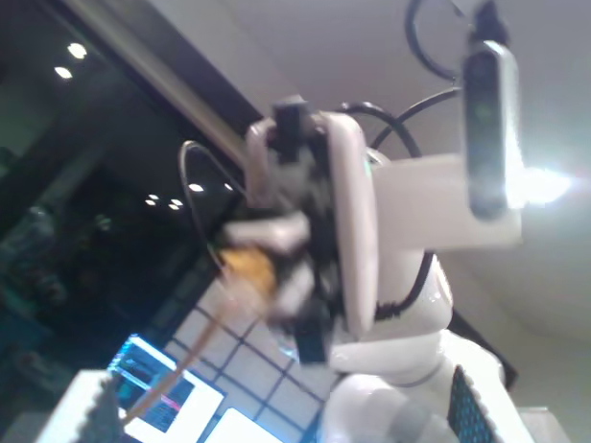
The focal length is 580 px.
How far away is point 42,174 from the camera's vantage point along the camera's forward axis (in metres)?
2.656

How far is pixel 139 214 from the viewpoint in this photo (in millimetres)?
2828

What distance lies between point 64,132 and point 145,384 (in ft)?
4.379

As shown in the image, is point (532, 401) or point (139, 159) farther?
point (532, 401)

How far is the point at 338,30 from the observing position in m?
2.288

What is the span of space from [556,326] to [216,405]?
83.77 inches

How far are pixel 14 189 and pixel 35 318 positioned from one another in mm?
572

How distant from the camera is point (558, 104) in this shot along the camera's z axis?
1.992m

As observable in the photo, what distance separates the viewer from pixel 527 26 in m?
1.817

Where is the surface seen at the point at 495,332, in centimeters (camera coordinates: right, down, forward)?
(116.7, 64.7, 342.0)

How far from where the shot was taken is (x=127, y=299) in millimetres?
2717

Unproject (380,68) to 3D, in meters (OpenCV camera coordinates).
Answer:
(0.337, -0.608, 2.338)

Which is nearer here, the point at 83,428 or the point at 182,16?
the point at 83,428

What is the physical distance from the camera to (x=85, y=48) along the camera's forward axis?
273.4 centimetres

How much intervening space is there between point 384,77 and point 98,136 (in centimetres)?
135.8

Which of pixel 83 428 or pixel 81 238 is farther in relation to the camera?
pixel 81 238

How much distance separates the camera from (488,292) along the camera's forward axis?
11.134 feet
